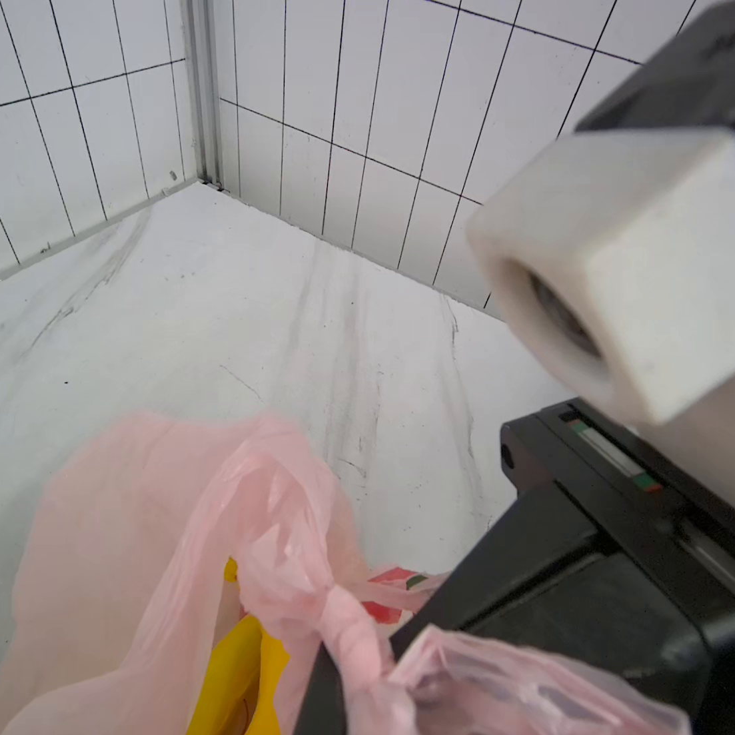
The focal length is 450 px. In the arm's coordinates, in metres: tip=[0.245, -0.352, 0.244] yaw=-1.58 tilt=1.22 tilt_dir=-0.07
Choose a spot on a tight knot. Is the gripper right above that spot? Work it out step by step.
Tight knot: pixel (338, 608)
Spot straight below the gripper: (334, 654)
Offset right in the picture ~ 0.000 m
Offset up in the picture ~ 0.005 m
Picture right, in the arm's axes = (cos(yaw), sin(yaw)) = (cos(-1.58), sin(-1.58)) = (-0.009, -1.000)
Picture up, in the arm's axes = (-sin(yaw), cos(yaw)) = (1.000, -0.009)
Move = offset right * picture right + offset up * picture up = 0.000 * (-0.009, -1.000) + 0.005 * (1.000, -0.009) = (0.005, 0.000) m
Target = tip + move = (0.245, -0.352) + (0.005, 0.000) = (0.250, -0.352) m
Distance to move = sqrt(0.005**2 + 0.000**2) = 0.005 m
Lined up (within 0.02 m)? 0.005 < 0.02, so yes
